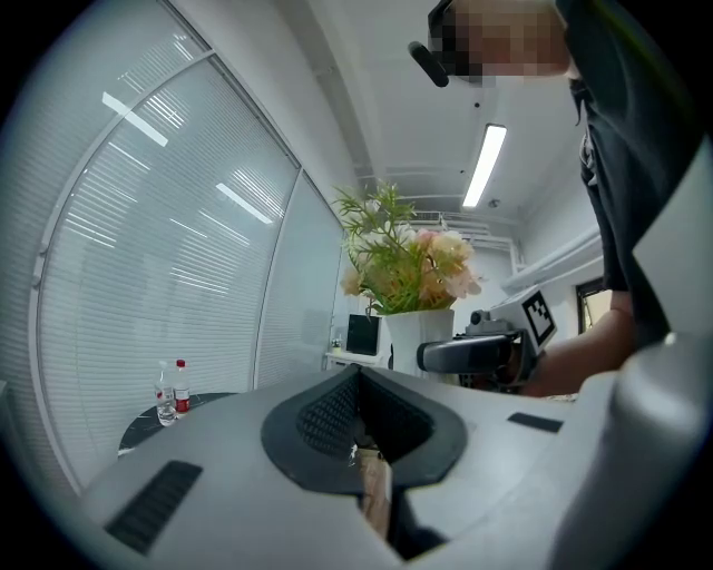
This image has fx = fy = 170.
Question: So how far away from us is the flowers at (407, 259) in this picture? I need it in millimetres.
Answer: 139 millimetres

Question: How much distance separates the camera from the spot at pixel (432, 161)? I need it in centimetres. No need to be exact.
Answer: 207 centimetres

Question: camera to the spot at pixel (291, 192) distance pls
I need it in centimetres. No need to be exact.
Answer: 122 centimetres

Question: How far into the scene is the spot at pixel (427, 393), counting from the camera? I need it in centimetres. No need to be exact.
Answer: 7 centimetres

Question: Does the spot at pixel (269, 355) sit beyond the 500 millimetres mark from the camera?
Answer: yes

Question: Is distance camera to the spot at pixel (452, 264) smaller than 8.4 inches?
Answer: yes

